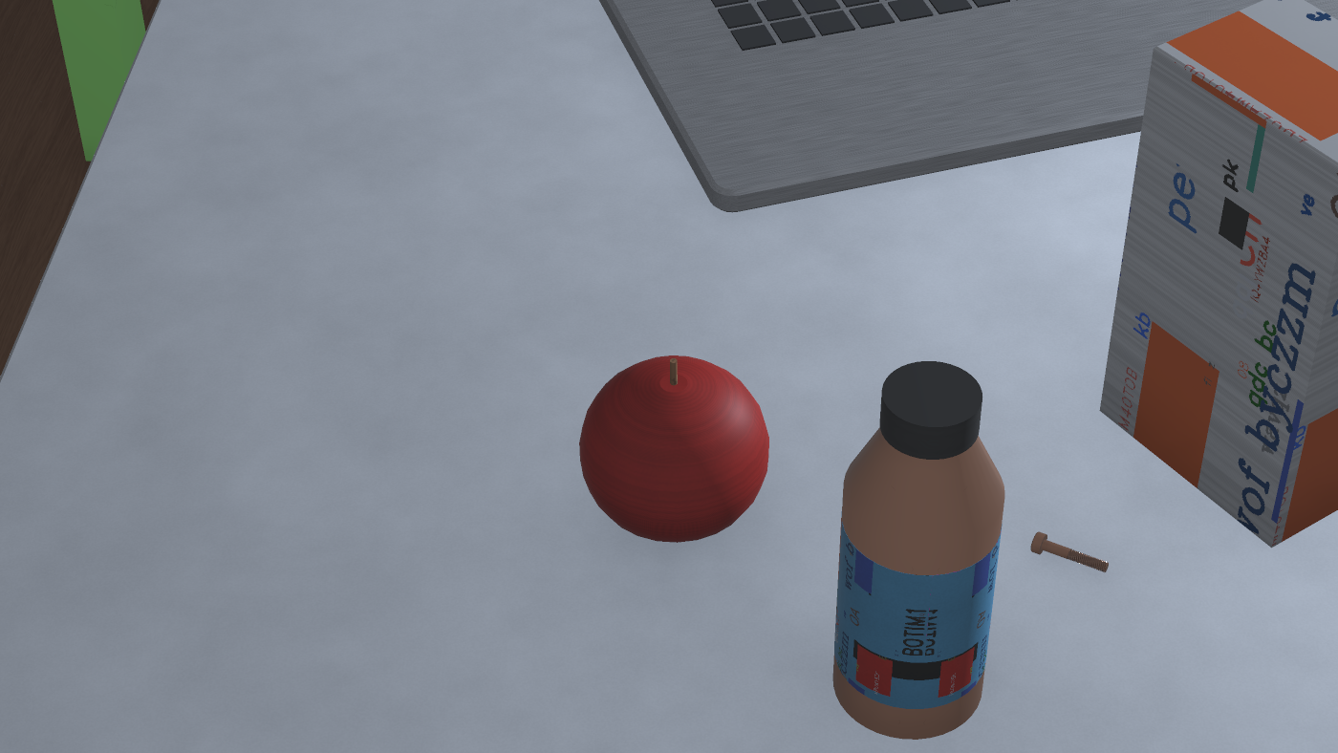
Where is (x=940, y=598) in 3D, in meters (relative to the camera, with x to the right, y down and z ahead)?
(0.084, 0.068, 0.729)

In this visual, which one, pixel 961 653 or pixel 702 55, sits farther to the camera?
pixel 702 55

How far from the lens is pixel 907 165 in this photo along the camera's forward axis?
39.28 inches

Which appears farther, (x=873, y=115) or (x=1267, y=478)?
(x=873, y=115)

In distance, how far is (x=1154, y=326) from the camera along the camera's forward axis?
0.842m

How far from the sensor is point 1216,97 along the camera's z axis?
76.8 centimetres

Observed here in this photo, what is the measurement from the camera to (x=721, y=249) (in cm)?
96.8

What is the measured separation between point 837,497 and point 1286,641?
0.541ft

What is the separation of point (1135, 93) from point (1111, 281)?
11.9 cm

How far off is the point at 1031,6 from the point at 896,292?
0.681 ft

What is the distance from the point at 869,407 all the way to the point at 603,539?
0.397ft

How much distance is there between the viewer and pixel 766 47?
3.478 feet

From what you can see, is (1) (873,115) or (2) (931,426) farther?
(1) (873,115)

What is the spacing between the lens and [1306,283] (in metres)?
0.766

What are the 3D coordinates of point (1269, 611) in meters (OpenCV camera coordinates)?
(0.207, 0.081, 0.813)

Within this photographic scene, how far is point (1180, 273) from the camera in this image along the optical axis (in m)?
0.818

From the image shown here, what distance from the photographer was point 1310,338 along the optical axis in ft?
2.542
